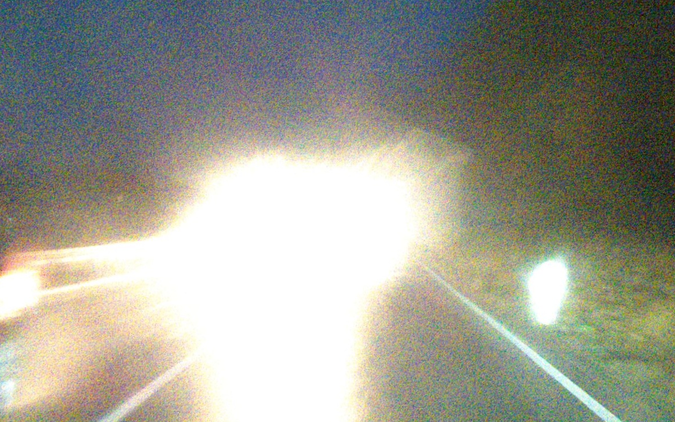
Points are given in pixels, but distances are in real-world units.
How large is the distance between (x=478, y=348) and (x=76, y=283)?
1309cm

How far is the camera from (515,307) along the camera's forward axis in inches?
615

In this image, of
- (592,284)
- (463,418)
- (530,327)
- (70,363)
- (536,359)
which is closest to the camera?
(463,418)

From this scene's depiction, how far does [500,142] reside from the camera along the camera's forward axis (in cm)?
4189

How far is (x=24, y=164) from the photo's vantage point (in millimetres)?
71366

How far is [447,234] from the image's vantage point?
54573 mm

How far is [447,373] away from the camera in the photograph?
9.07 m

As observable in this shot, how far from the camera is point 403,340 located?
11508 millimetres

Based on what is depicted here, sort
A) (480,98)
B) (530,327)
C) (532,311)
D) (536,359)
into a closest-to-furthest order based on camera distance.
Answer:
(536,359) → (530,327) → (532,311) → (480,98)

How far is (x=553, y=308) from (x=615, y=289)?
1.16 m

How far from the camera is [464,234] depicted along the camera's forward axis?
4970 centimetres

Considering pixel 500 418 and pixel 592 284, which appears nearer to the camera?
pixel 500 418

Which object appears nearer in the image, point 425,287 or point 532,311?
point 532,311

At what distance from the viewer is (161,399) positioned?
7851 mm

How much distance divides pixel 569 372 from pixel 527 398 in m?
1.38

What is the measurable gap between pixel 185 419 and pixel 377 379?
2.29 meters

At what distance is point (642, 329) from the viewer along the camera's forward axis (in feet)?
40.9

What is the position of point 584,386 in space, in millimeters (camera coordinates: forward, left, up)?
(8480, -2280, -1543)

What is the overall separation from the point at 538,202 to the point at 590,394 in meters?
32.5

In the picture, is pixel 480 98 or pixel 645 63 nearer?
pixel 645 63

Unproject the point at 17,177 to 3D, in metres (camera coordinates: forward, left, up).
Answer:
(72.18, 24.01, 2.39)

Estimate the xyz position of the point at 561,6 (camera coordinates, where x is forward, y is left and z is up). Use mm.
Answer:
(25166, -6121, 5323)

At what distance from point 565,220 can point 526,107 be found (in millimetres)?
4469
